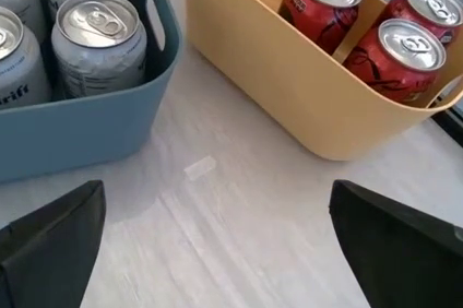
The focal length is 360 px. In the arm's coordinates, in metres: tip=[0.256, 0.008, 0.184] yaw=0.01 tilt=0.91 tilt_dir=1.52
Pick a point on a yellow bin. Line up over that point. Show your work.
Yellow bin: pixel (301, 85)
Spot straight below the gripper: (184, 291)
Error right in the image ≈ 0.094 m
Error up in the image ≈ 0.155 m
Image right, in the arm's axes = (cos(yaw), sin(yaw)) = (cos(0.01), sin(0.01)) = (1.000, 0.010)
Image up, in the arm's axes = (-sin(yaw), cos(yaw)) = (-0.010, 1.000)
Move = error right × image right + error up × image up = 0.094 × (1.000, 0.010) + 0.155 × (-0.010, 1.000) = (0.092, 0.156) m
New position = tip + move = (0.256, 0.008) + (0.092, 0.156) = (0.348, 0.164) m
Length of the move = √(0.092² + 0.156²) = 0.181 m
Already lined up (within 0.02 m)? 0.181 ≥ 0.02, so no
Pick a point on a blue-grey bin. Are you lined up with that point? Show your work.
Blue-grey bin: pixel (8, 162)
Spot straight below the gripper: (184, 291)
Error right in the image ≈ -0.127 m
Error up in the image ≈ 0.069 m
Image right, in the arm's axes = (cos(yaw), sin(yaw)) = (cos(0.01), sin(0.01)) = (1.000, 0.010)
Image up, in the arm's axes = (-sin(yaw), cos(yaw)) = (-0.010, 1.000)
Move = error right × image right + error up × image up = -0.127 × (1.000, 0.010) + 0.069 × (-0.010, 1.000) = (-0.128, 0.068) m
New position = tip + move = (0.256, 0.008) + (-0.128, 0.068) = (0.128, 0.076) m
Length of the move = √((-0.128)² + 0.068²) = 0.145 m
Lined up (within 0.02 m)? 0.145 ≥ 0.02, so no
